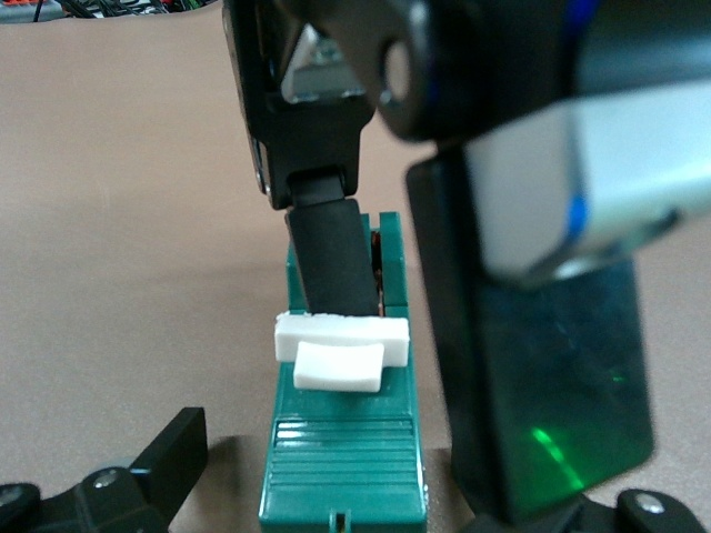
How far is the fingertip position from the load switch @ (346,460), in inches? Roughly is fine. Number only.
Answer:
2
